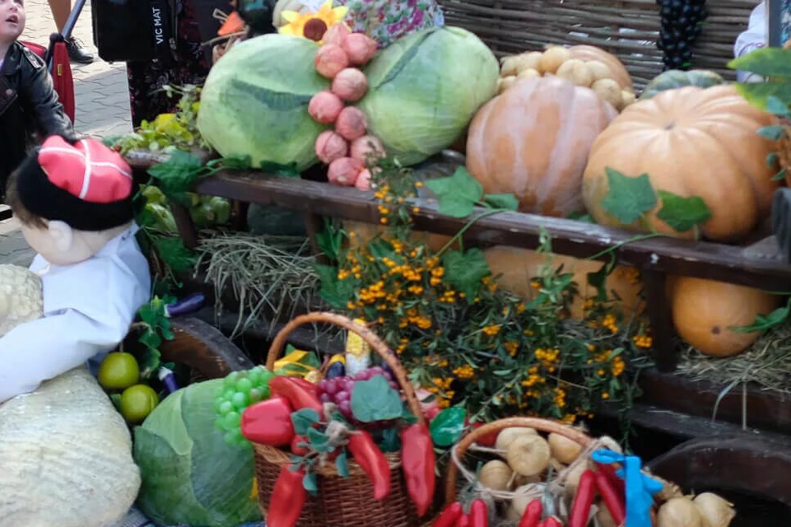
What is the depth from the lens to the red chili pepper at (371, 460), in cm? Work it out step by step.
Edge pixels: (354, 431), (388, 494)
Real span across the line of sight ≈ 13.2 cm
Span in pixels = √((388 - 354)² + (494 - 431)²) = 72 px
Focal length ≈ 1350 px
Depth = focal length · real span / span in pixels = 1350 · 13.2 / 72 = 247.5 cm
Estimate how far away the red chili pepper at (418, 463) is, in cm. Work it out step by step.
Edge pixels: (419, 421), (421, 517)
Real span across the line of sight ≈ 17.8 cm
Span in pixels = √((421 - 419)² + (517 - 421)²) = 96 px
Depth = focal length · real span / span in pixels = 1350 · 17.8 / 96 = 250.3 cm
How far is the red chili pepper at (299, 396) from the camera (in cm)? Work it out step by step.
Edge pixels: (271, 392), (318, 395)
Real span across the line of sight ≈ 9.2 cm
Span in pixels = √((318 - 271)² + (395 - 392)²) = 47 px
Depth = focal length · real span / span in pixels = 1350 · 9.2 / 47 = 264.3 cm
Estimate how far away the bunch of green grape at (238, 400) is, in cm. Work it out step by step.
Edge pixels: (263, 366), (227, 441)
Real span across the line of sight ≈ 17.7 cm
Span in pixels = √((263 - 227)² + (441 - 366)²) = 83 px
Depth = focal length · real span / span in pixels = 1350 · 17.7 / 83 = 287.9 cm
